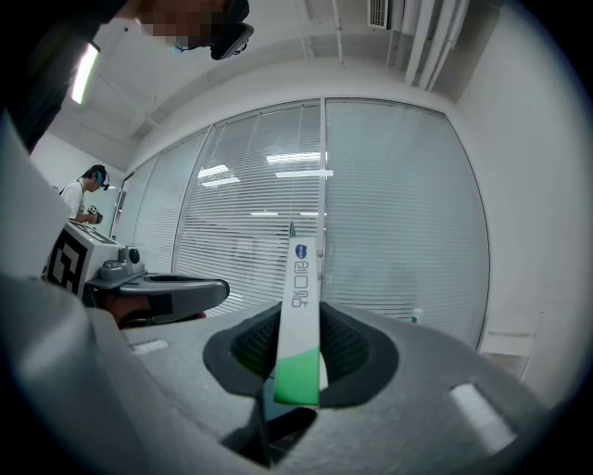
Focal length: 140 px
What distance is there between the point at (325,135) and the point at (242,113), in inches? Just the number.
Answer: 36.7
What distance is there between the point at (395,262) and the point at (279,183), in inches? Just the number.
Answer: 30.0
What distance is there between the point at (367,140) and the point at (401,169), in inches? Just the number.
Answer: 11.1
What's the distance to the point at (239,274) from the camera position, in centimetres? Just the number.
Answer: 75.0
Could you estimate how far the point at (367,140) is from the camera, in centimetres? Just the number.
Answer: 73.9
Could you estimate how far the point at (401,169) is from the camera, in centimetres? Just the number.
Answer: 65.9
